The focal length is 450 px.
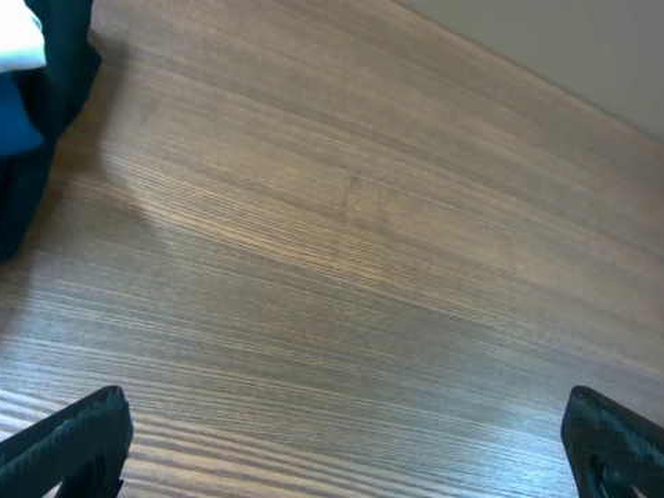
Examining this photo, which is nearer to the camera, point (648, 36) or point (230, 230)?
point (230, 230)

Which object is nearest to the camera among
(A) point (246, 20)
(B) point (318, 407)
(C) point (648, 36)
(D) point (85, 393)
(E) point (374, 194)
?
(D) point (85, 393)

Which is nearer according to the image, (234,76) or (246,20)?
(234,76)

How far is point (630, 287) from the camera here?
1.505 feet

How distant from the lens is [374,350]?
0.321m

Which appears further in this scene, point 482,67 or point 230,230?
point 482,67

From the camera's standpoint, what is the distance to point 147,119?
1.106 ft

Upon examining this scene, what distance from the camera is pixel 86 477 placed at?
0.084 m

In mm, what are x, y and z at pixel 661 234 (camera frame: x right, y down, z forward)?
(404, -18, 528)

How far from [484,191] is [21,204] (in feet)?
1.228

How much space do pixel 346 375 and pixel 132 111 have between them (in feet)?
0.807

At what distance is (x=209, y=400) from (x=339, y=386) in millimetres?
84

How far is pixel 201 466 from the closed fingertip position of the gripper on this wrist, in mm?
194

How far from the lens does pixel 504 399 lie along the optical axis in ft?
1.122

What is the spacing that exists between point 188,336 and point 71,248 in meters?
0.089

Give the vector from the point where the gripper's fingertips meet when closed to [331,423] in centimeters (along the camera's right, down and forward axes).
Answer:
(-0.3, 7.8, 19.2)

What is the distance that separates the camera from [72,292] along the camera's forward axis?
0.267 m

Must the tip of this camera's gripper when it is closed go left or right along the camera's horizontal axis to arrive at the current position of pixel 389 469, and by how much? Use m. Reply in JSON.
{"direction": "right", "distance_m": 0.034}

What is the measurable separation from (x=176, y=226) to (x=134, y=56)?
154 mm

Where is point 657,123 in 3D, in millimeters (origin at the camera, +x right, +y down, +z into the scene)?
(465, -179, 615)

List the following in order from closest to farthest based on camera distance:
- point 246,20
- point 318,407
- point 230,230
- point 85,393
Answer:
point 85,393 < point 318,407 < point 230,230 < point 246,20

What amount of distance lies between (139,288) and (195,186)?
86 millimetres

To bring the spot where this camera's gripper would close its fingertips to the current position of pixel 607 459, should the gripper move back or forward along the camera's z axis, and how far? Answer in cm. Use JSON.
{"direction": "back", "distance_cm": 1.7}

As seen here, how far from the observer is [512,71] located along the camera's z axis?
1.837 feet

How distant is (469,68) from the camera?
1.727 feet

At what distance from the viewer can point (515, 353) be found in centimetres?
36.5

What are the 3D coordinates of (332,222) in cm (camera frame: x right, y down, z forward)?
(0.1, -2.1, 35.6)
